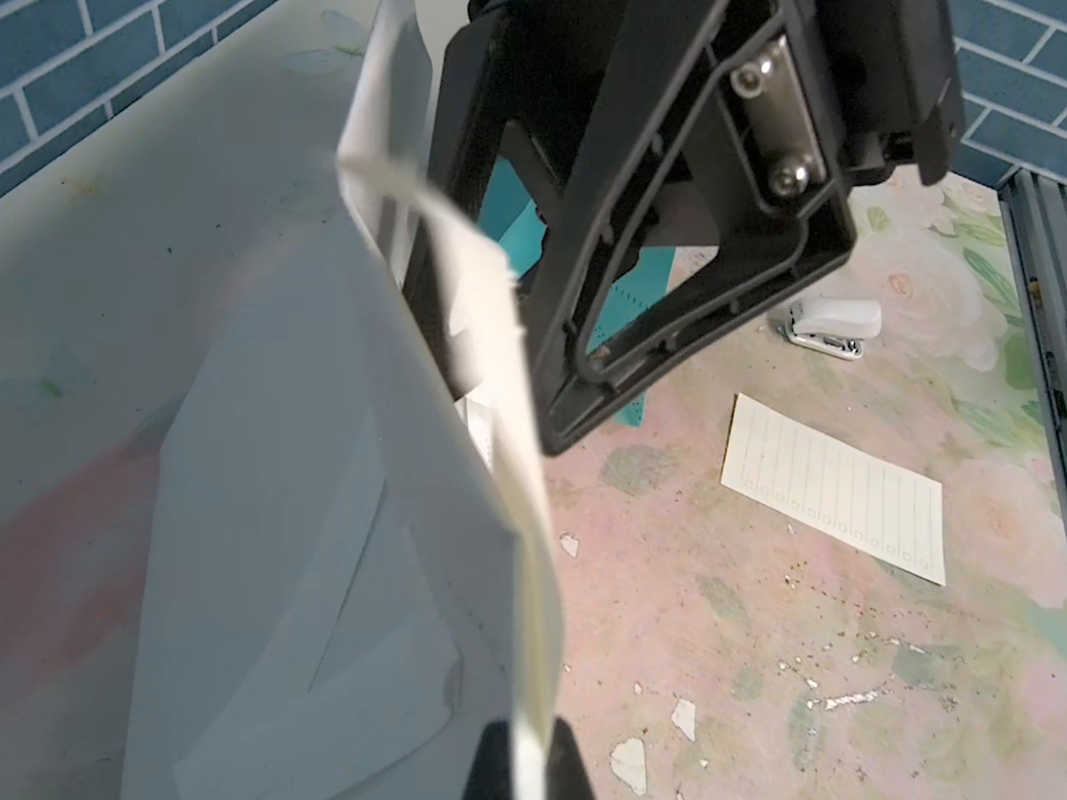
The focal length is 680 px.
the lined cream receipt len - 14.0cm
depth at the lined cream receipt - 42.0cm
